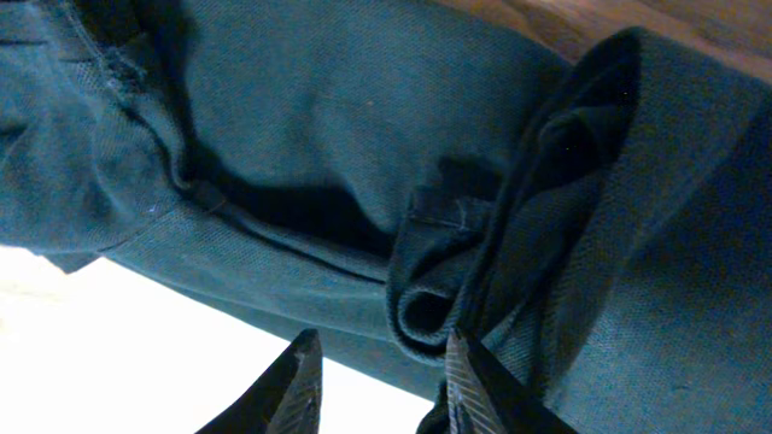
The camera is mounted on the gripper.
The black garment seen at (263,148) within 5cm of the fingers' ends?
Nope.
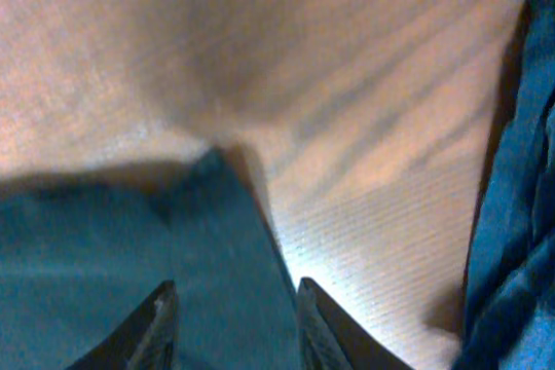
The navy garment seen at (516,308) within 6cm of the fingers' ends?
Nope.
